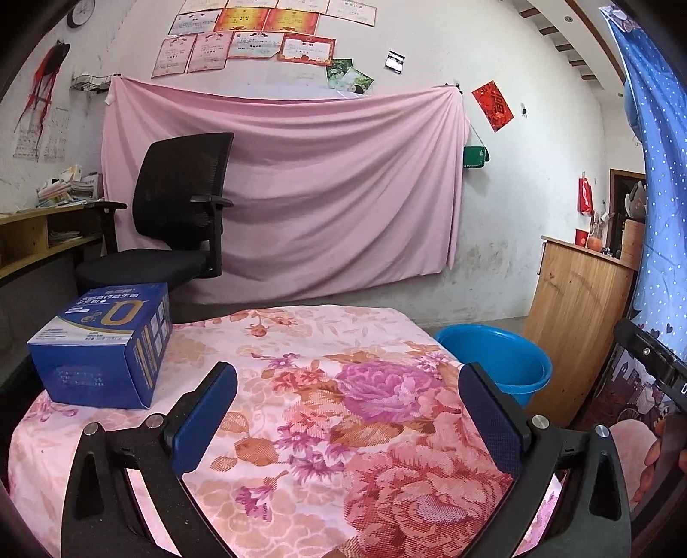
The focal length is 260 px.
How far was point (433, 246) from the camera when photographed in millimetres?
1385

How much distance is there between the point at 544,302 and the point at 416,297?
0.818m

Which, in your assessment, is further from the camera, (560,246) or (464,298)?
(464,298)

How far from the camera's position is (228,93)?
2.952 ft

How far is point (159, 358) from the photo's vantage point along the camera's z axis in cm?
25.3

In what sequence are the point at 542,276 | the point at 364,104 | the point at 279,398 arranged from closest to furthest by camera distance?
the point at 279,398
the point at 542,276
the point at 364,104

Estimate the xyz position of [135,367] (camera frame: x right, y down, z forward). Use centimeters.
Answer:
(-18.9, 7.0, 17.4)

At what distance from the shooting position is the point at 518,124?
139.2cm

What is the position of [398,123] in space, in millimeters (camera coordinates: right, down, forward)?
(279, -856, 1150)

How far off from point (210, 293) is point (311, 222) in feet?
1.886

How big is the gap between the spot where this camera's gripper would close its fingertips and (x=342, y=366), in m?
0.186

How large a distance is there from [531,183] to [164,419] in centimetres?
233.5

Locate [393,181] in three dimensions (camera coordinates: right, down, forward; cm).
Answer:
(24.9, -54.6, 124.0)

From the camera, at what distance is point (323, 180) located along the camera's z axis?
1.128 m

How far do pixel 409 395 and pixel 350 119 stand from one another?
1.218 metres

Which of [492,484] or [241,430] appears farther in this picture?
[241,430]

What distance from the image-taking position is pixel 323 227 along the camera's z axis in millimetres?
1208

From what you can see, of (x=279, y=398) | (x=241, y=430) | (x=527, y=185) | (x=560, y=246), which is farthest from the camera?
(x=527, y=185)

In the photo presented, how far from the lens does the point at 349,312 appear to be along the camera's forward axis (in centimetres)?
52.0

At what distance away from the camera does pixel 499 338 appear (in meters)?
0.562

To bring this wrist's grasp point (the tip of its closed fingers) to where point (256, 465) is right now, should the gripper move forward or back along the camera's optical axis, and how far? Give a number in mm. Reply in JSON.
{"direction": "forward", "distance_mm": 26}

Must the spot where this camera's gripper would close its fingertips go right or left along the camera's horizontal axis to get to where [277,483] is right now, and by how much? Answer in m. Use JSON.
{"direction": "left", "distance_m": 0.047}

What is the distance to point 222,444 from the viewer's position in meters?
0.170

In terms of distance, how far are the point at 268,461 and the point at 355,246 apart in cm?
114.7

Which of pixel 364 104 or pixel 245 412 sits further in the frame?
pixel 364 104

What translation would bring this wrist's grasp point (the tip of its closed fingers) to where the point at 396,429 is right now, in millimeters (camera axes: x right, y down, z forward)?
(46, 89, 75)

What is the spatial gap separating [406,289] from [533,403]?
3.100 feet
